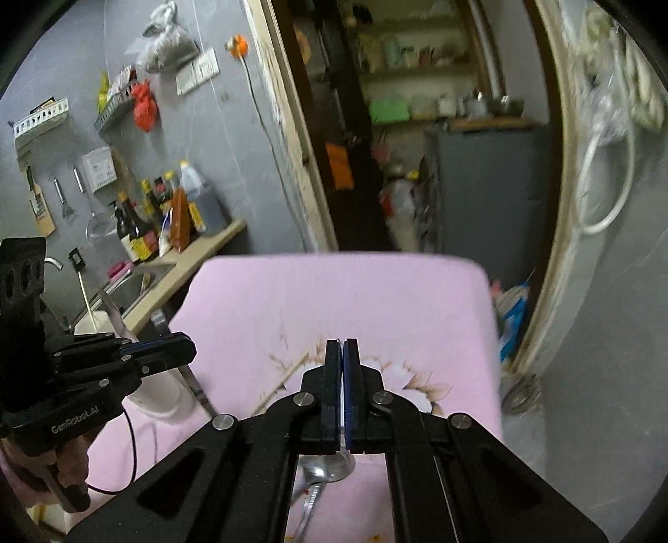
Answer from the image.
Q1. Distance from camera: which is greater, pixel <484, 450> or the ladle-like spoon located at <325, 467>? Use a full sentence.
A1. Depth comparison of pixel <484, 450> and the ladle-like spoon located at <325, 467>: the farther is the ladle-like spoon located at <325, 467>.

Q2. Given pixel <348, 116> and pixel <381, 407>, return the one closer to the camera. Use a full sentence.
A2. Looking at pixel <348, 116> and pixel <381, 407>, what sits nearer the lens is pixel <381, 407>.

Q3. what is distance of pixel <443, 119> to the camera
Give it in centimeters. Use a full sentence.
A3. The range from the camera to pixel <443, 119> is 130.6 cm.

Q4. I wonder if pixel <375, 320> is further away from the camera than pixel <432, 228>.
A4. nope

